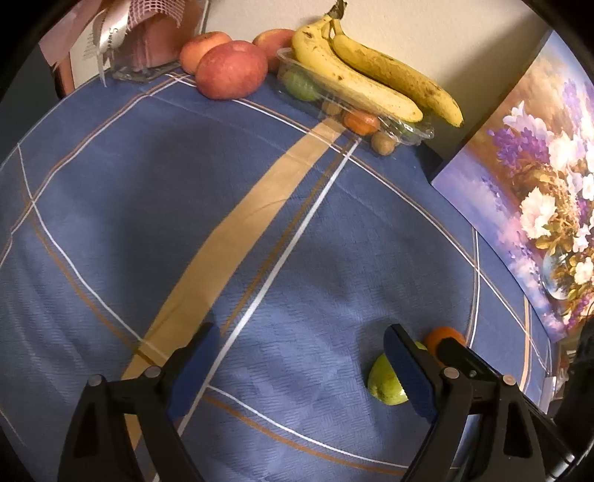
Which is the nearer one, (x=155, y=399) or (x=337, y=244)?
(x=155, y=399)

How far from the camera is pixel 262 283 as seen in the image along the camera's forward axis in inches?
5.39

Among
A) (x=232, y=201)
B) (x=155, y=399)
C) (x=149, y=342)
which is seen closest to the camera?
(x=155, y=399)

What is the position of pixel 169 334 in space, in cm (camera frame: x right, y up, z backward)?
(-7.5, -4.2, -11.1)

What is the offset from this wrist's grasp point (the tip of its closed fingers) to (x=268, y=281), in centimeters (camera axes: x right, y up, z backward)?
(-1.9, 2.2, -0.8)

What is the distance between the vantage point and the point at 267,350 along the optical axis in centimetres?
12.5

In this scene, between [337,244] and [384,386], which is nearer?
[384,386]

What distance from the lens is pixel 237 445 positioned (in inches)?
3.90

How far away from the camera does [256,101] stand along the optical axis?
0.200 metres

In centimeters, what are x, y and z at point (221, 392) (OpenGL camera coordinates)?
(-4.5, -7.5, -10.9)

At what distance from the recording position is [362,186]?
0.191 meters

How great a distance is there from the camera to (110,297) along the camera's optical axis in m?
0.104

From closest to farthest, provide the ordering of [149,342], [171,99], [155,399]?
[155,399] → [149,342] → [171,99]

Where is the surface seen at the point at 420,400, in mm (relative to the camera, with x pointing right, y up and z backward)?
(46, -54, -67)

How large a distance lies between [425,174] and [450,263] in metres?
0.121

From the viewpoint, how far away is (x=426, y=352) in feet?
0.270

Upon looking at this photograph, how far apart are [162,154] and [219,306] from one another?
133mm

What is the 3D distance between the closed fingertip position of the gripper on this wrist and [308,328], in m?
0.010

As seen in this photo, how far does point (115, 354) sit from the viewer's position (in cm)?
9.5

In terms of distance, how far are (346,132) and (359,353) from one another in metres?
0.220

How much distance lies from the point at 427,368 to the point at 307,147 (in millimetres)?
192

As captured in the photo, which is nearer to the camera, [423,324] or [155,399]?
[155,399]

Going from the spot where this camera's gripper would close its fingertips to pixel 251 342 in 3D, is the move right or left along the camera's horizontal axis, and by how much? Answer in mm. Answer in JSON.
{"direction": "left", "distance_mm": 28}

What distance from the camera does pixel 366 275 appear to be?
161 millimetres

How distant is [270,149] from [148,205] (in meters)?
0.108

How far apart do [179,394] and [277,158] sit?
0.175 metres

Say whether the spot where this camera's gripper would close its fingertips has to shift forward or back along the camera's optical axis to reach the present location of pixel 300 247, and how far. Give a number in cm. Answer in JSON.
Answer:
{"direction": "forward", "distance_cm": 2.2}
